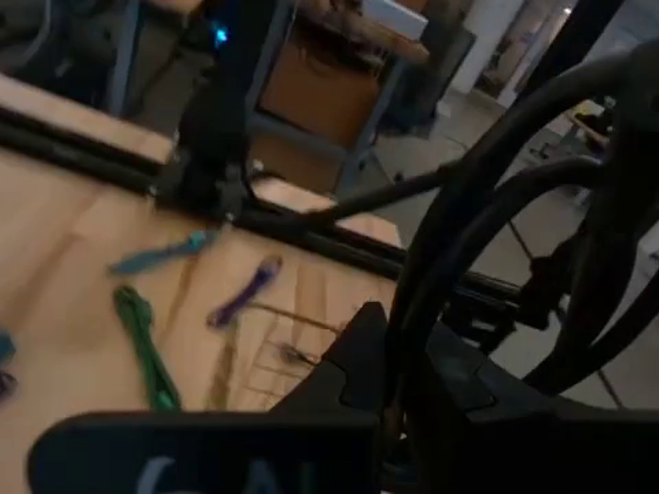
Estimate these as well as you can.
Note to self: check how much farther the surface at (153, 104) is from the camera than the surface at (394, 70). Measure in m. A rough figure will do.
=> 0.69 m
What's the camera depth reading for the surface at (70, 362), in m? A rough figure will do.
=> 0.41 m
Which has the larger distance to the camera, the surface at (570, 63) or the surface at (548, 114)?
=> the surface at (570, 63)
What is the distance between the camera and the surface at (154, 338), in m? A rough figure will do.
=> 0.47 m
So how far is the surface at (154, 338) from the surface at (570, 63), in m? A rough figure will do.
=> 0.55 m
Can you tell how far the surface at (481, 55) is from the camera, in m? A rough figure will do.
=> 4.98 m
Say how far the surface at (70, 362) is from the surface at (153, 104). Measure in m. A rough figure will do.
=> 2.73 m
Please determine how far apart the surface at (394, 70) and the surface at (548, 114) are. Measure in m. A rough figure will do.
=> 2.21 m
